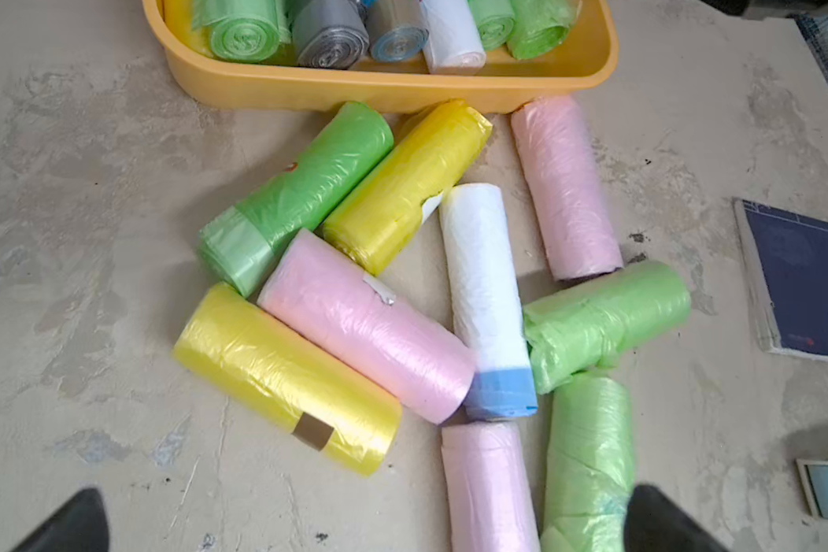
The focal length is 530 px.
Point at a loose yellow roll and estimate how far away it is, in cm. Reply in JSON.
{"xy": [408, 182], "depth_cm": 34.8}
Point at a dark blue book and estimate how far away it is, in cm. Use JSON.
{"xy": [824, 280], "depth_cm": 47.7}
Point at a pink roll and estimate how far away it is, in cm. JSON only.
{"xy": [364, 324], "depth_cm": 30.4}
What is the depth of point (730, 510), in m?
0.384
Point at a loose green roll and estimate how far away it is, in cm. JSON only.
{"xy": [292, 200], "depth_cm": 32.8}
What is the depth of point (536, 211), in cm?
41.3
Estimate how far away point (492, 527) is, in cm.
29.8
